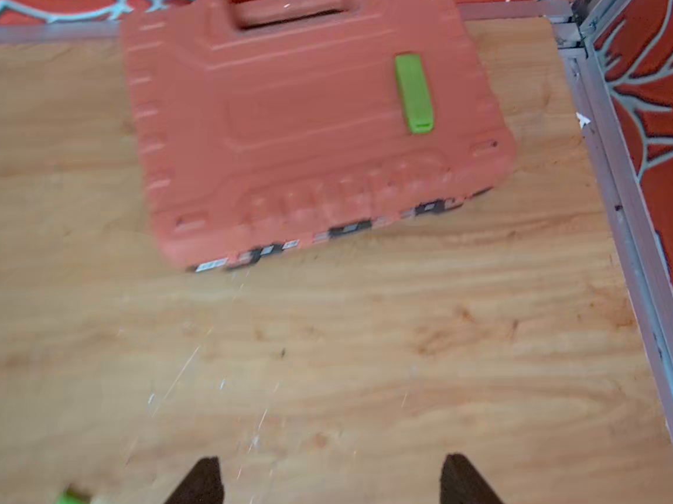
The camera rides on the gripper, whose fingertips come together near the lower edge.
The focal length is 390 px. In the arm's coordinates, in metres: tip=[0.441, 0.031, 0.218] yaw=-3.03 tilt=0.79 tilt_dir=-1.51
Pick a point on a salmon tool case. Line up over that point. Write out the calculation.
Salmon tool case: at (318, 120)
Where the gripper would land: (322, 424)
Offset right in the image ≈ -0.006 m
Offset up in the image ≈ 0.195 m
Image right, in the arm's axes = (cos(yaw), sin(yaw)) = (cos(-3.03), sin(-3.03)) = (-0.994, -0.111)
Image up, in the arm's axes = (-sin(yaw), cos(yaw)) = (0.111, -0.994)
Move = offset right × image right + offset up × image up = -0.006 × (-0.994, -0.111) + 0.195 × (0.111, -0.994) = (0.028, -0.193) m
Goal = tip + move = (0.441, 0.031) + (0.028, -0.193) = (0.469, -0.162) m
Length of the move = √(0.028² + (-0.193)²) = 0.195 m
Lined up before moving (within 0.02 m)? 0.195 ≥ 0.02, so no
